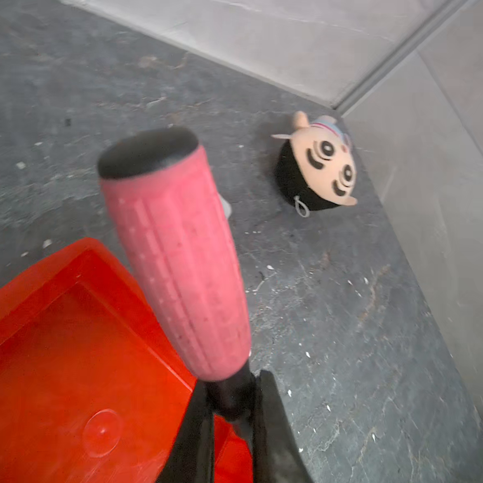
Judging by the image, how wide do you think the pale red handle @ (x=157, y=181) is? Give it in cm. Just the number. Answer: 2.1
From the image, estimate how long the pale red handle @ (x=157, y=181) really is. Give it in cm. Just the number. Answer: 5.5
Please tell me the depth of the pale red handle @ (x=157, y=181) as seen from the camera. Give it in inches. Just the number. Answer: 1.9
